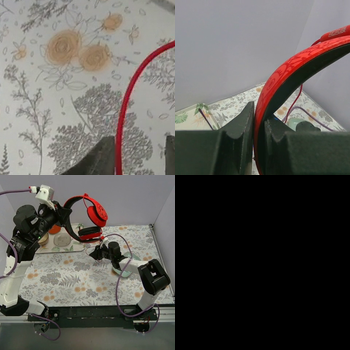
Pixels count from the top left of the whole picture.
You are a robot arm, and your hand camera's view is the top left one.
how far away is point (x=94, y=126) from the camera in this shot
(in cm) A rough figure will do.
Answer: 30
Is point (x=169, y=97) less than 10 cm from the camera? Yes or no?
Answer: No
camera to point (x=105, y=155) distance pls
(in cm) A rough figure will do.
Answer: 12
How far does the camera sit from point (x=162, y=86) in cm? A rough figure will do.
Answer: 28
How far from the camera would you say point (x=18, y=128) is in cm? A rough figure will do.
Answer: 34
